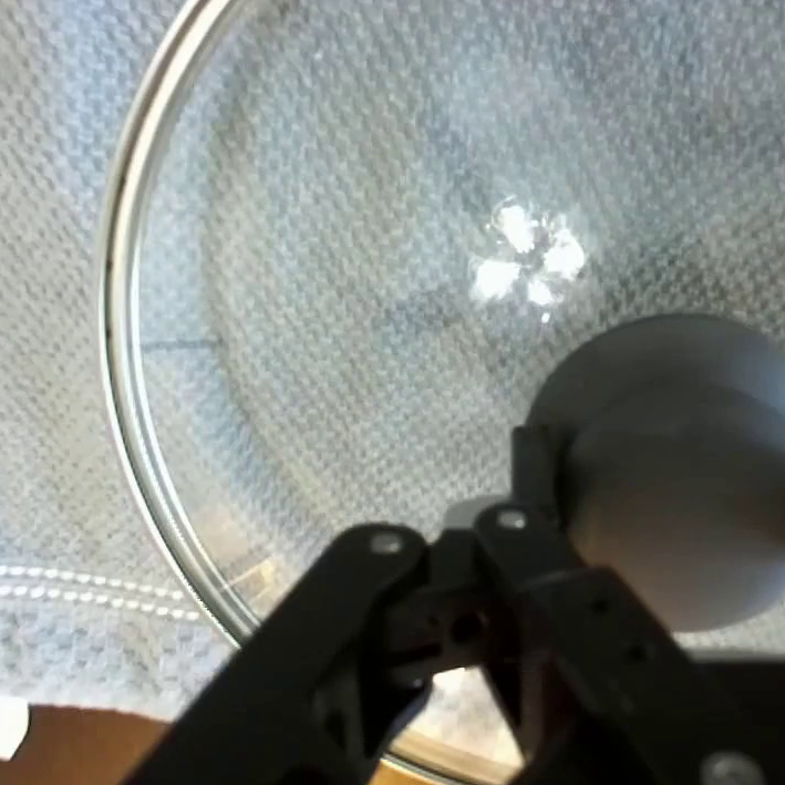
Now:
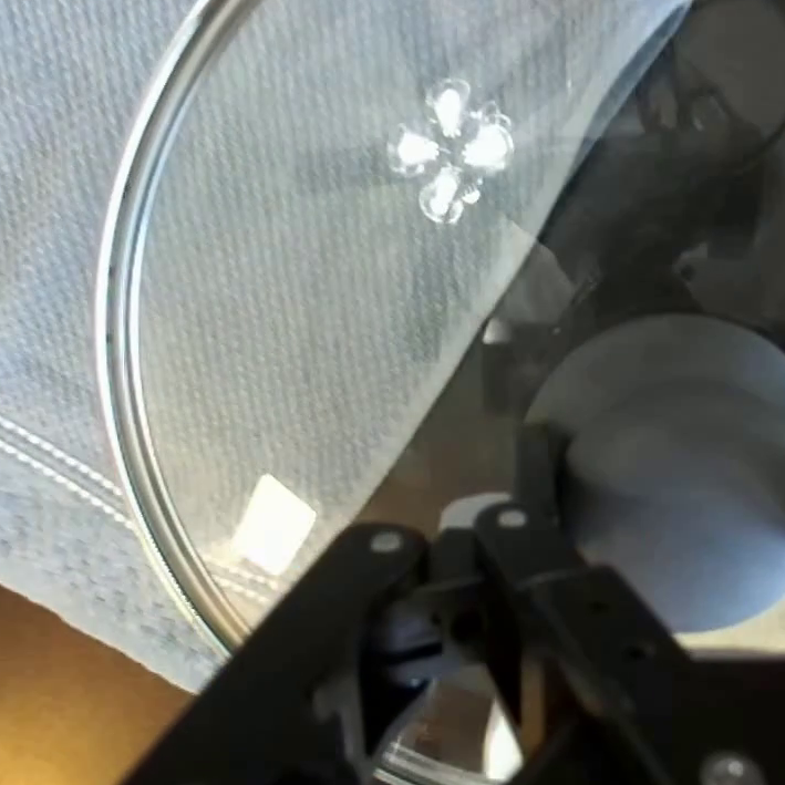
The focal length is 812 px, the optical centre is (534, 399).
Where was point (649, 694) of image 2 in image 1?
on the gripper
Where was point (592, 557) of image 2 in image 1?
moved
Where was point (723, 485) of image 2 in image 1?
moved
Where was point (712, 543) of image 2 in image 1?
moved
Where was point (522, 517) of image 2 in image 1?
on the gripper
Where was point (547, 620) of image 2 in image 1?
on the gripper
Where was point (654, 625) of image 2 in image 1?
on the gripper
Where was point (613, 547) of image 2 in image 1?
moved
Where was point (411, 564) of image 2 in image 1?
on the gripper
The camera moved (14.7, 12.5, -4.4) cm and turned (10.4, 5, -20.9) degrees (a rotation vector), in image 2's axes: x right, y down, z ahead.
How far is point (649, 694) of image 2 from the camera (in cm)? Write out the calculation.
Same point in image 1: it moves with the camera, so can't triangulate
Estimated depth ≈ 8.0 cm
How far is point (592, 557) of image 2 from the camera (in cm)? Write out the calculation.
Same point in image 1: it moved, so can't triangulate
Estimated depth ≈ 14.9 cm
